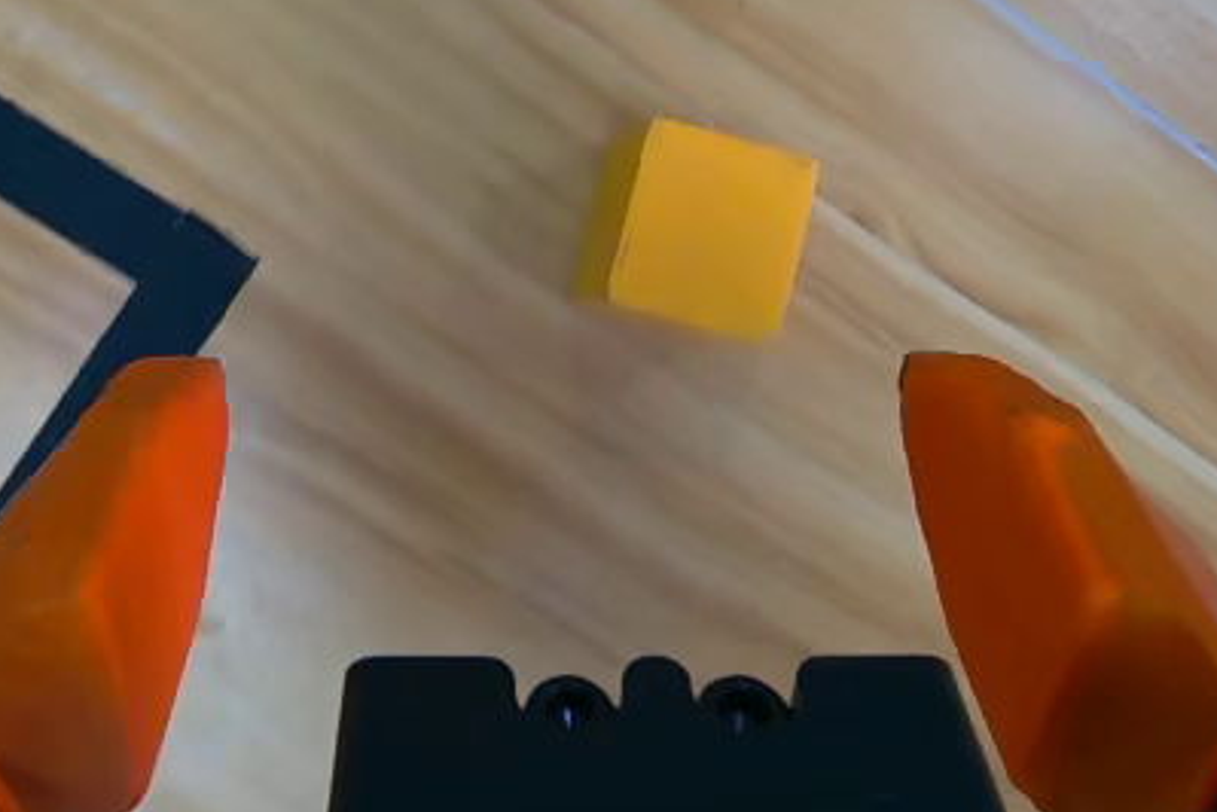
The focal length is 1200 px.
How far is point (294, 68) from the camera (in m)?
0.276
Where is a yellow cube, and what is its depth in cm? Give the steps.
Pixel: (700, 227)
Endpoints: (671, 325), (723, 133)
Apparent size = sqrt((723 - 671)^2 + (325 - 133)^2) = 199 px
Physical size: about 4.1 cm
Distance from the camera = focal length * physical size / apparent size = 1200 * 4.1 / 199 = 24.7 cm
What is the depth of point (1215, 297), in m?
0.307
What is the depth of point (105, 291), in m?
0.271
